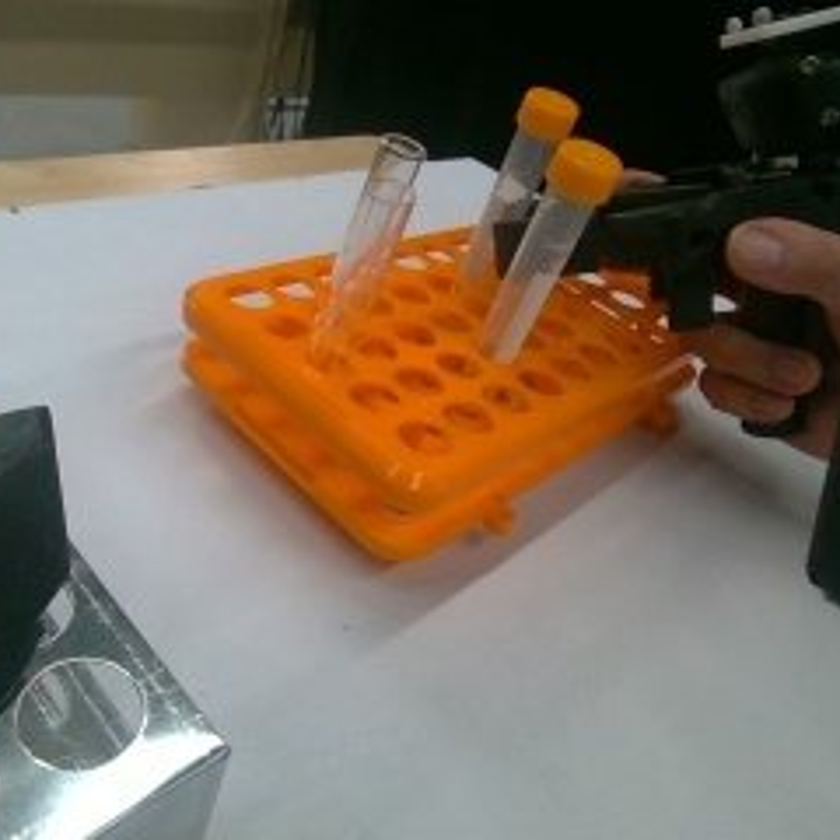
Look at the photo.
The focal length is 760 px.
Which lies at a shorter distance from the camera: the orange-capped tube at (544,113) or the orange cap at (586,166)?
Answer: The orange cap.
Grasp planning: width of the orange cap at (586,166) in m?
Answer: Approximately 0.020 meters.
